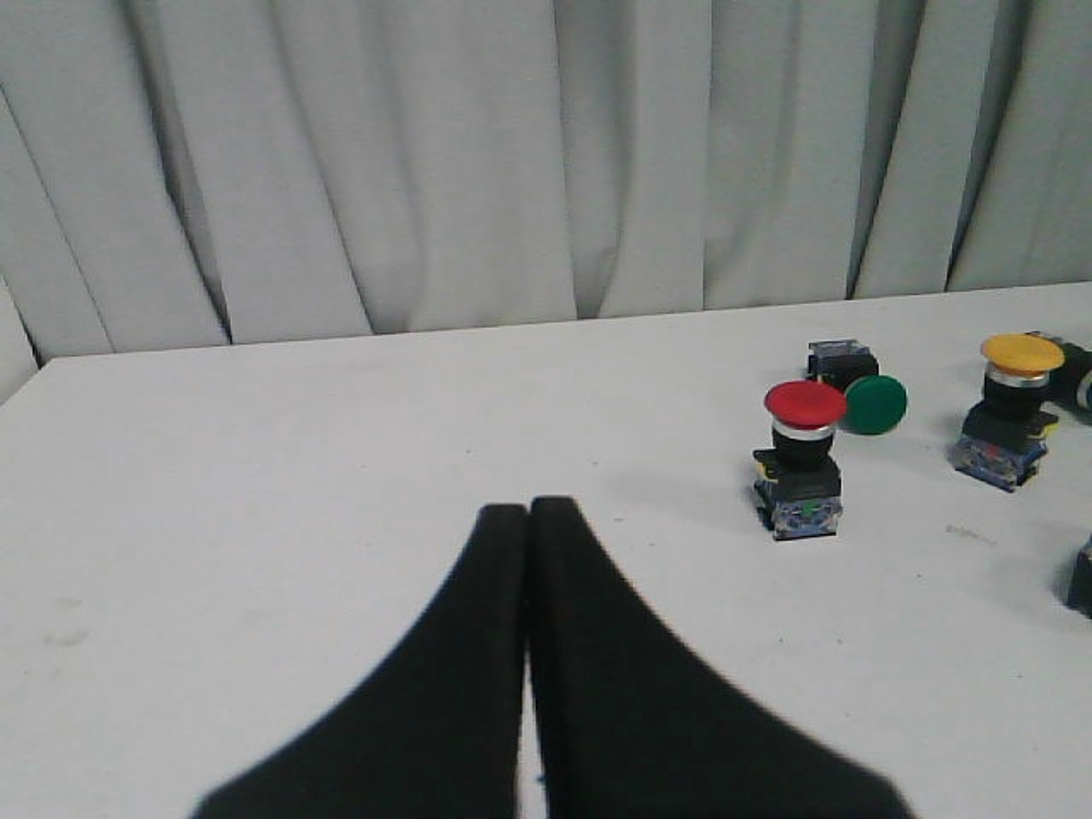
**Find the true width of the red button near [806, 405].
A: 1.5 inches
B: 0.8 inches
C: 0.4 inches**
A

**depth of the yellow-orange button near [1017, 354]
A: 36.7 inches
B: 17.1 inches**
B

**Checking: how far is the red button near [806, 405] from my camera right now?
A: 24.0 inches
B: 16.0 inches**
B

